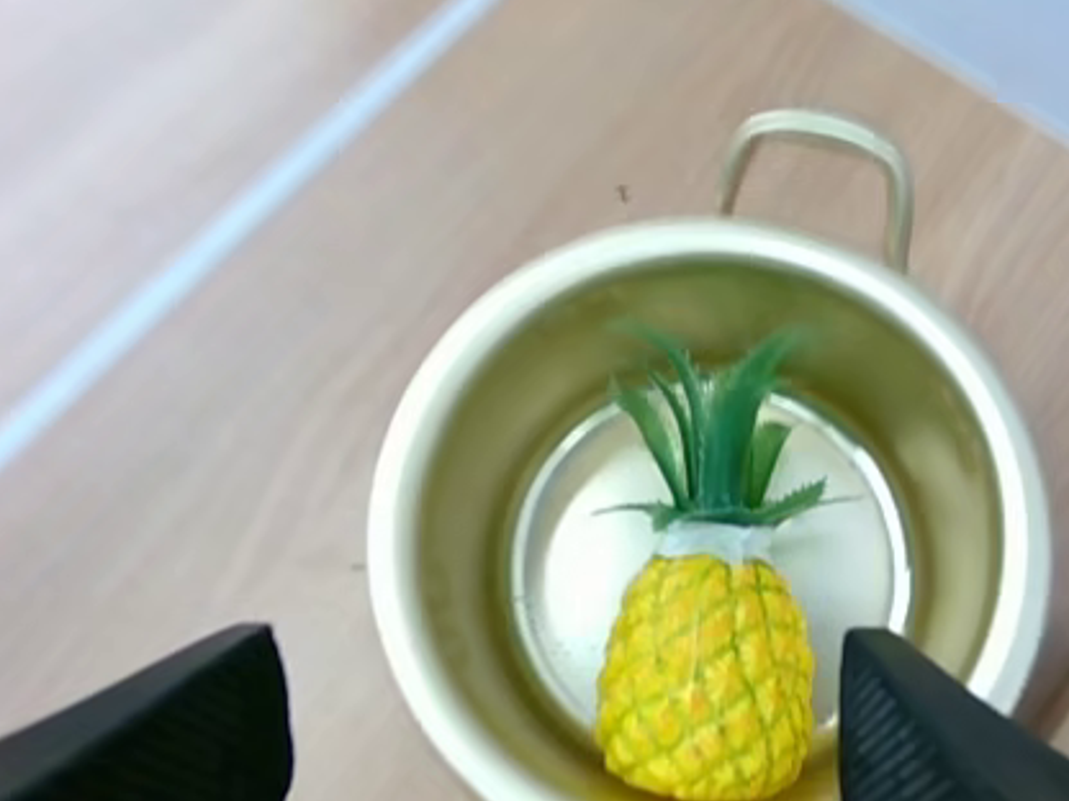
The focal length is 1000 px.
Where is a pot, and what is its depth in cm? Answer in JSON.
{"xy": [499, 571], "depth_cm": 28.8}
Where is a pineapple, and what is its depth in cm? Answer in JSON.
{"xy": [705, 679], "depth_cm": 23.6}
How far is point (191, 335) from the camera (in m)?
0.352
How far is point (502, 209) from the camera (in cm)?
36.3
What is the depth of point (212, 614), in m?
0.316
